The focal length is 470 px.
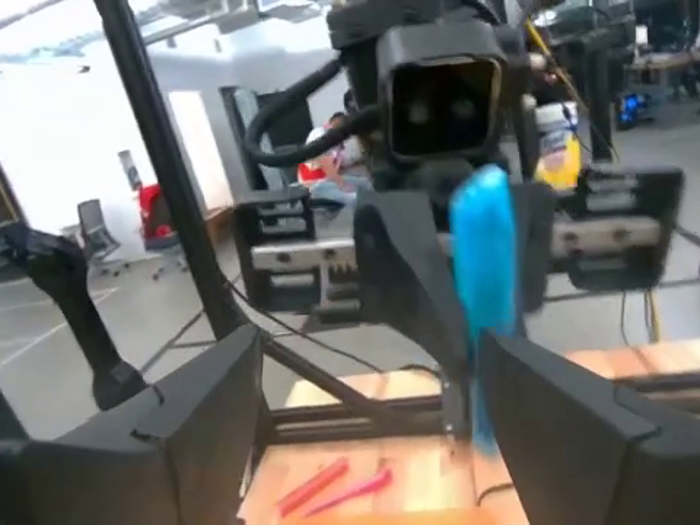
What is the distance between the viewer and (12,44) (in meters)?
4.719

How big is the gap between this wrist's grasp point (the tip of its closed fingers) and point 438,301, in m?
0.053

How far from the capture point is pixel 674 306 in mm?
2517

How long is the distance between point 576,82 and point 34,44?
559.8cm

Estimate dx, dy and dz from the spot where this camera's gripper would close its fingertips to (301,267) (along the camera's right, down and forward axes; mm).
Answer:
(-27, -17, 103)

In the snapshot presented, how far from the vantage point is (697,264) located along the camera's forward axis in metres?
2.843

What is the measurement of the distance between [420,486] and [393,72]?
597 mm

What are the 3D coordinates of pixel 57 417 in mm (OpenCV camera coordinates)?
(-1835, 974, 2844)

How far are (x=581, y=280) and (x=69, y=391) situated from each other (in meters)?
3.703

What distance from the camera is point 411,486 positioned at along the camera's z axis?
0.645 meters

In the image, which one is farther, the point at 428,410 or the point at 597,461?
the point at 428,410

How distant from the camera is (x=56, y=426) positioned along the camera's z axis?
9.026 feet

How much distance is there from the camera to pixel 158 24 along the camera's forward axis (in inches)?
209.95

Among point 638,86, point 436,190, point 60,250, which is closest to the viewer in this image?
point 436,190

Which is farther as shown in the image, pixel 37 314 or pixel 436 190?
pixel 37 314

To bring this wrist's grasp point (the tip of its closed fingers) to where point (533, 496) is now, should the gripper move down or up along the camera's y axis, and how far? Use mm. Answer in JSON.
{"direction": "down", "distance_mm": 22}

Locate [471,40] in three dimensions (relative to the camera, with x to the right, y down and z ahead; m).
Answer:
(0.048, -0.087, 0.188)

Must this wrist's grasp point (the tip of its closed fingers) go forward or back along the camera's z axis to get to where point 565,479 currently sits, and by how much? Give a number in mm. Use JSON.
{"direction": "back", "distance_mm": 34}

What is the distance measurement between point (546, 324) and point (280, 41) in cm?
472.7

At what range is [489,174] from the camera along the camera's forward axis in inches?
4.64

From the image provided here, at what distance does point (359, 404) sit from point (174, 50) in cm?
578.2

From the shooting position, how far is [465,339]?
0.463 feet

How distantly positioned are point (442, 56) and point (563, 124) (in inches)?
47.27

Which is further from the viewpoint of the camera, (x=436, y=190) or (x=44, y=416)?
(x=44, y=416)

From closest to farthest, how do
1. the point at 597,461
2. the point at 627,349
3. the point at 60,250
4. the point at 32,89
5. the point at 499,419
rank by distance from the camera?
the point at 597,461 < the point at 499,419 < the point at 60,250 < the point at 627,349 < the point at 32,89

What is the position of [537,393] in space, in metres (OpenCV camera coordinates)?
(0.032, 0.023, 0.082)

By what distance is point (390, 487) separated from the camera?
653mm
